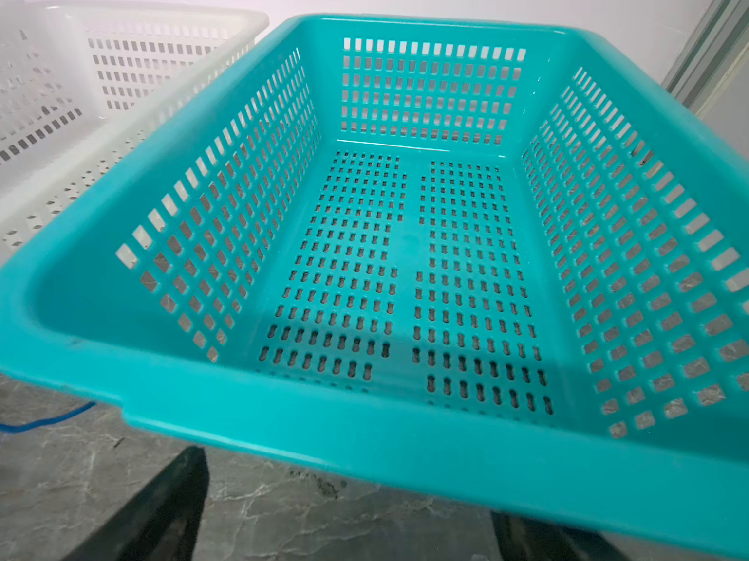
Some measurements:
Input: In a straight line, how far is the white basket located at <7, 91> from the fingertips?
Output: 443 millimetres
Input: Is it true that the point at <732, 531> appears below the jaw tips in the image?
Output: yes
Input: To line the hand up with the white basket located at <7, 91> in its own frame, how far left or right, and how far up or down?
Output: left by 318 millimetres, up by 96 millimetres
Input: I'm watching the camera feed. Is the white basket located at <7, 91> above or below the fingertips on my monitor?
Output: above
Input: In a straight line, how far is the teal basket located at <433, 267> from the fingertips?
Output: 170 millimetres
